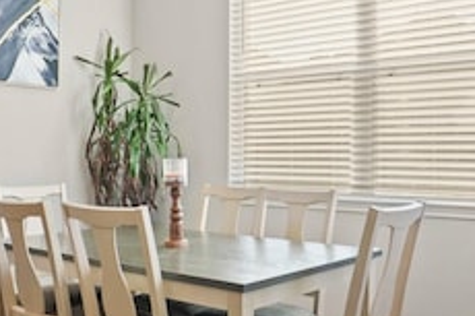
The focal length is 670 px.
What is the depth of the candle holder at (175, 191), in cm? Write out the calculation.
Edges: (174, 157), (174, 248)
Physical size ≈ 38.7 cm
Apparent size = 248 - 157 = 91 px
Distance from the camera = focal length × physical size / apparent size = 670 × 38.7 / 91 = 284.9 cm
